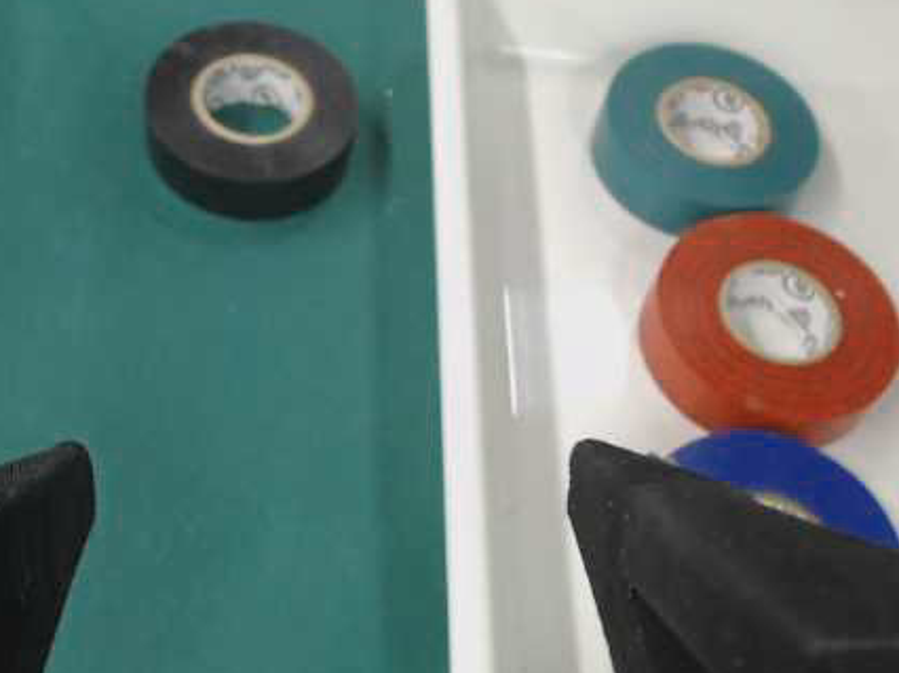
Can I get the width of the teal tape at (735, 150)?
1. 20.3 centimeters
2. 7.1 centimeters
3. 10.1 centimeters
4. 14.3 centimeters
2
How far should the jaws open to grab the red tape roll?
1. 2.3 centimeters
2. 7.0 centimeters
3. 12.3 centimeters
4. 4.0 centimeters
2
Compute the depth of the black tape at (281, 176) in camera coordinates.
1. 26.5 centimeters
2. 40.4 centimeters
2
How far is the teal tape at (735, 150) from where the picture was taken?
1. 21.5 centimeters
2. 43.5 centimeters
2
